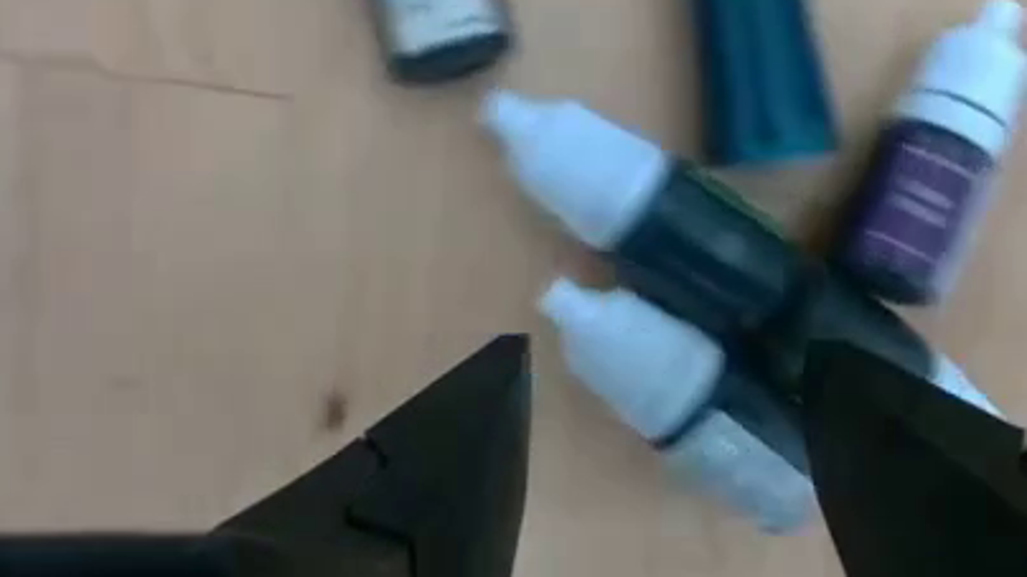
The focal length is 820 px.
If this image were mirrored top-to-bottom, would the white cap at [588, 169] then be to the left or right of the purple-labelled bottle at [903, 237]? left
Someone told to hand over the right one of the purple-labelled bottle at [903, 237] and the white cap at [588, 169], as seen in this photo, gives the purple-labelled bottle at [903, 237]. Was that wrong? no
